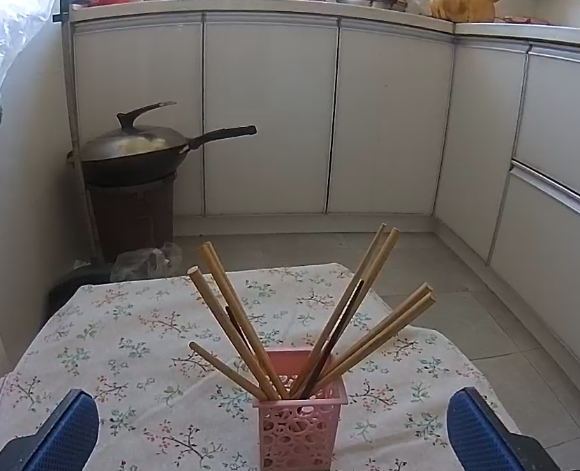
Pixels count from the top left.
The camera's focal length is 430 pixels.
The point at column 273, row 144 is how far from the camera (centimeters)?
132.1 cm
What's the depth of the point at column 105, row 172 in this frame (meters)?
0.972 m
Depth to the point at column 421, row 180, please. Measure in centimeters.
145.2 cm
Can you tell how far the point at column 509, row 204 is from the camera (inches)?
41.7 in
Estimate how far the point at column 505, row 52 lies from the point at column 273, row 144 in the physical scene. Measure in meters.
0.753 m
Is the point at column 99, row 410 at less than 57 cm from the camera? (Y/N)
Y
